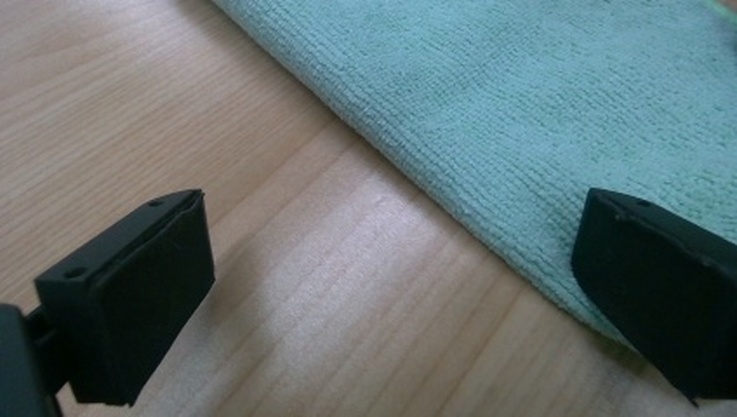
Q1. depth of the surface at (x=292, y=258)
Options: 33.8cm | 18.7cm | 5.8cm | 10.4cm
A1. 10.4cm

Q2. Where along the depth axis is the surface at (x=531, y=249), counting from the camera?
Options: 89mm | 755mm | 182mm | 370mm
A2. 89mm

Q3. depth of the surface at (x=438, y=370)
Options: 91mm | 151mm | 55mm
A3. 91mm

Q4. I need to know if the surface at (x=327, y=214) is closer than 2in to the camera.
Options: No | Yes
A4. No

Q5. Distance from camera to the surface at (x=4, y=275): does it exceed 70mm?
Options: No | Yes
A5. Yes

